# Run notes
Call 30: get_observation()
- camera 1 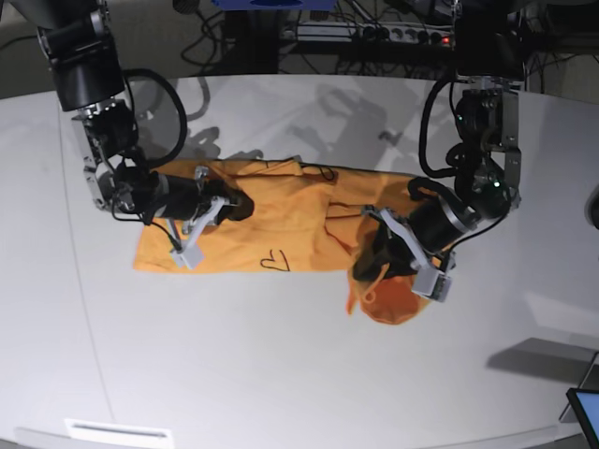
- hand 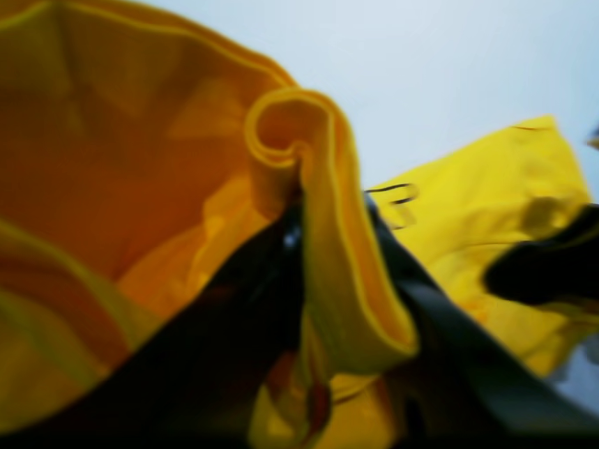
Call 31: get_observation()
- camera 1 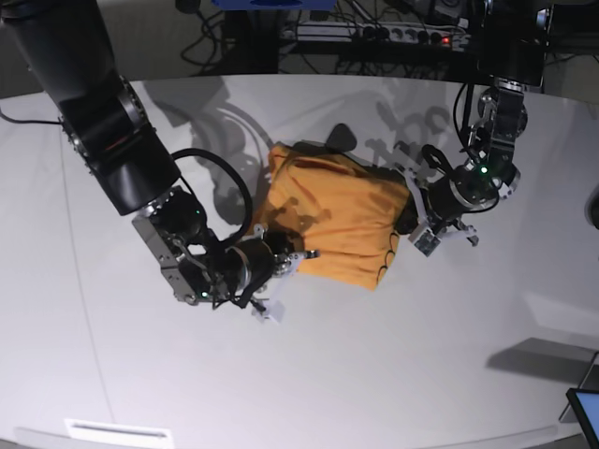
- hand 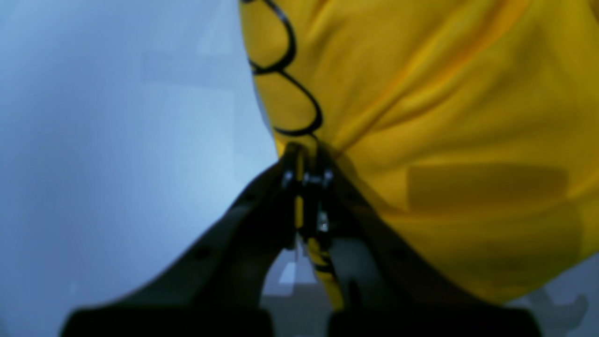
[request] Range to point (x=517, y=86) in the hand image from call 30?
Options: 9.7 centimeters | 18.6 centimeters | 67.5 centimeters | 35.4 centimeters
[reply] 35.4 centimeters
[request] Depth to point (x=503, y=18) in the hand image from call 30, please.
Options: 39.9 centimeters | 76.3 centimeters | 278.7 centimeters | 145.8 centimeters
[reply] 39.9 centimeters
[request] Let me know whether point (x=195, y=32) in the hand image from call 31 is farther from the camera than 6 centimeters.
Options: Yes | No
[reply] Yes
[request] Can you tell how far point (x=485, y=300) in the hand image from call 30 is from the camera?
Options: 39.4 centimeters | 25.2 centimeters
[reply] 25.2 centimeters
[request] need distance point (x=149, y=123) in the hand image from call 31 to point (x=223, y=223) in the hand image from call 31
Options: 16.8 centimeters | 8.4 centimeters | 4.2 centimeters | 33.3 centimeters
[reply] 8.4 centimeters
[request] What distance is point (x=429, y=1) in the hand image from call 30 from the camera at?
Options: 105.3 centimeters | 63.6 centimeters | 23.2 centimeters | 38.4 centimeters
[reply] 38.4 centimeters
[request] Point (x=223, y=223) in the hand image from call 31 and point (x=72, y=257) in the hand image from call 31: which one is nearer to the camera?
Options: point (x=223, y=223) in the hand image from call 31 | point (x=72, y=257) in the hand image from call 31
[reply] point (x=223, y=223) in the hand image from call 31
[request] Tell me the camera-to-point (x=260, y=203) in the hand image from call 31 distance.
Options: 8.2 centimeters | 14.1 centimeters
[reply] 8.2 centimeters
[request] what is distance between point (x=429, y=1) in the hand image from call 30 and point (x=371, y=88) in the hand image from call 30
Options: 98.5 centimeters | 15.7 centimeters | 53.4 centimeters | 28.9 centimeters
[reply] 15.7 centimeters
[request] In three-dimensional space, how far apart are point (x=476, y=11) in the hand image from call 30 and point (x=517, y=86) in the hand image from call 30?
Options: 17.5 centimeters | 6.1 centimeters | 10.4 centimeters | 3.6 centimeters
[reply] 10.4 centimeters
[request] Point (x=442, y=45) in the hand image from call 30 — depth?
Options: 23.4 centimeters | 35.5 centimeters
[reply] 35.5 centimeters
